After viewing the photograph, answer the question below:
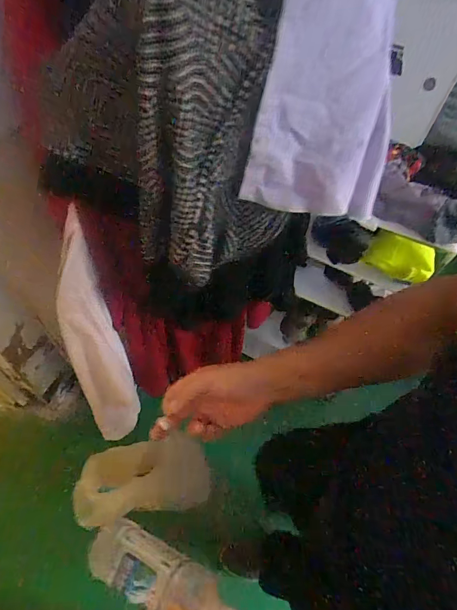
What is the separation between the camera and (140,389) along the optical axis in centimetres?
112.2

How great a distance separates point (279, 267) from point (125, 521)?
30.63 inches

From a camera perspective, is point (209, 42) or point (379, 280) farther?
point (379, 280)

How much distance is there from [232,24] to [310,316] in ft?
2.905

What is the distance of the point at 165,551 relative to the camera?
1.306ft

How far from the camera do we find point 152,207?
1.928ft

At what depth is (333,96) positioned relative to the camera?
0.524m

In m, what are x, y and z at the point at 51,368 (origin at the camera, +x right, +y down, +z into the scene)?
(-0.578, 0.207, 1.210)

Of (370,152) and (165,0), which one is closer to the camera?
(165,0)

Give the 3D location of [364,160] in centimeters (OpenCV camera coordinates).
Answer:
(21.9, -23.1, 59.5)

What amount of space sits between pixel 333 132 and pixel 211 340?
743 mm

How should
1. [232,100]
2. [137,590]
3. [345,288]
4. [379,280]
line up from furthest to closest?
[345,288]
[379,280]
[232,100]
[137,590]

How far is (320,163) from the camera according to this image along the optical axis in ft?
1.917

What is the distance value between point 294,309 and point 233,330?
0.205 meters

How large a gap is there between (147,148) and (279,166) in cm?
20.5

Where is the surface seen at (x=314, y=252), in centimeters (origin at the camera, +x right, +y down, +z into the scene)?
(23.6, -14.3, 102.1)

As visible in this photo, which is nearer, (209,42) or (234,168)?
(209,42)

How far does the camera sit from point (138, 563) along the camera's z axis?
387 millimetres

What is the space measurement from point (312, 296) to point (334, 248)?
0.630ft

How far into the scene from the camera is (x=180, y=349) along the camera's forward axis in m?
1.151

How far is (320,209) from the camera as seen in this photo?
61.5cm

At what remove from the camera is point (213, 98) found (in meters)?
0.485

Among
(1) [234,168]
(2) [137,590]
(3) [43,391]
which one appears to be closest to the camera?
(2) [137,590]
